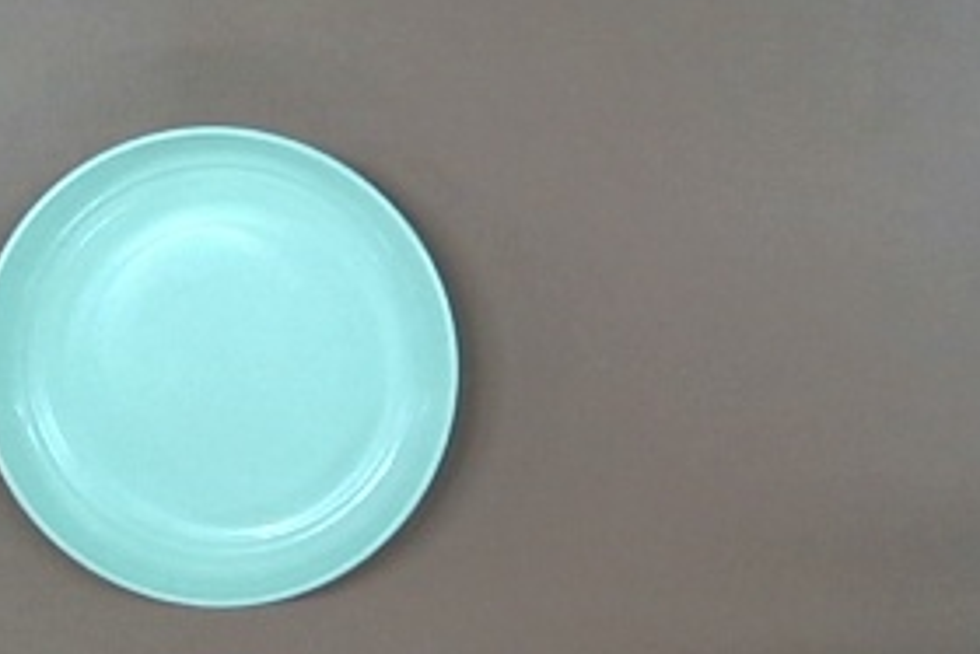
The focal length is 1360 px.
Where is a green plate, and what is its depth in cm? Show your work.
Location: (218, 361)
Endpoints: (217, 127), (217, 606)
Size in the image = 606 - 127 = 479 px
Physical size ≈ 19.8 cm
Depth = focal length * physical size / size in the image = 1360 * 19.8 / 479 = 56.2 cm
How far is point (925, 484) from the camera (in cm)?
58.1
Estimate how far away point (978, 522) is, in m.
0.582
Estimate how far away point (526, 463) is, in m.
0.582
